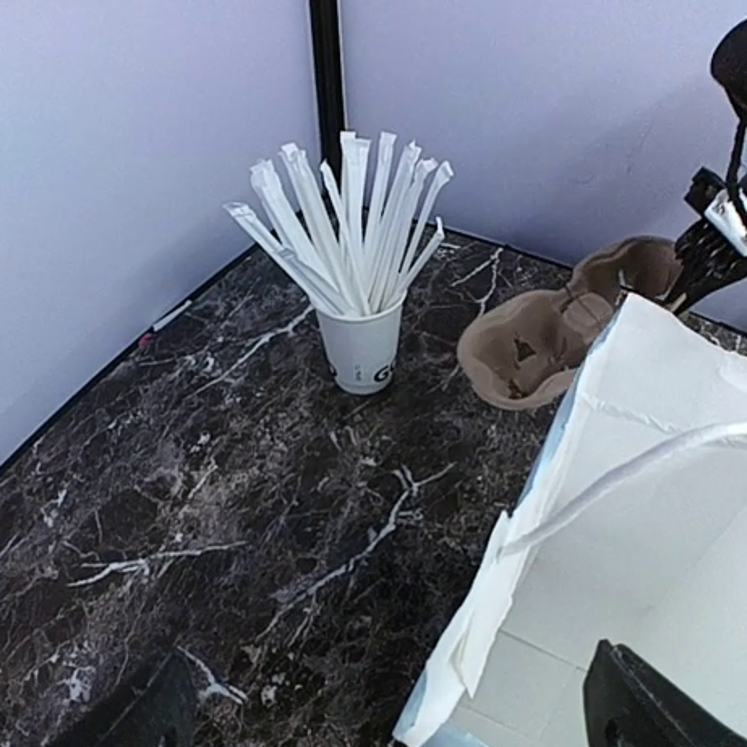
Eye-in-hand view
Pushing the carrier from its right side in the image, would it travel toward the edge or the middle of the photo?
The middle.
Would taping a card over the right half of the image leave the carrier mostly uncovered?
No.
